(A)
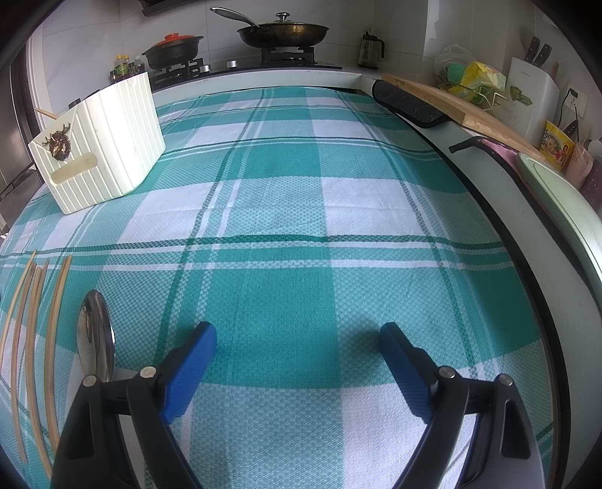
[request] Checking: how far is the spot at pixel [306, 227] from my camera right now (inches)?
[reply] 6.5 inches
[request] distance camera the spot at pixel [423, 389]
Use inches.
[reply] 2.4 inches
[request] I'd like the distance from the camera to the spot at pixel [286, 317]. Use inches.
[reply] 4.8 inches
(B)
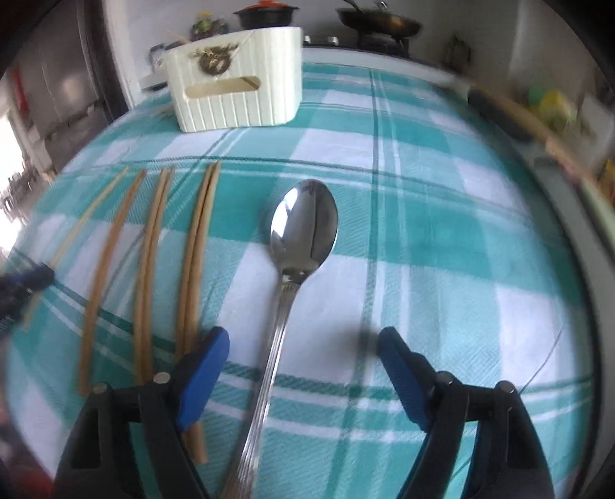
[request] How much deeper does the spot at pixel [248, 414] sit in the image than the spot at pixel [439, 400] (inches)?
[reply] 1.3 inches
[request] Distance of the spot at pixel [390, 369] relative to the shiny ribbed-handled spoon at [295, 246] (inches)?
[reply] 3.4 inches
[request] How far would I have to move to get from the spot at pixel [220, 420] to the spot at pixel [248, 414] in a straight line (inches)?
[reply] 0.6 inches
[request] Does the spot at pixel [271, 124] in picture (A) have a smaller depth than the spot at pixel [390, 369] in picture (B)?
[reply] nope
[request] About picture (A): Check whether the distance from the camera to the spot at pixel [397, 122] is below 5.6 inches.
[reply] nope
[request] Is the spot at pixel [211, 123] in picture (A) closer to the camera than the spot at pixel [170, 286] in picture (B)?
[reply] nope
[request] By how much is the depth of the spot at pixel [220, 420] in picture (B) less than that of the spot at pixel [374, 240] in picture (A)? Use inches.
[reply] 2.7 inches
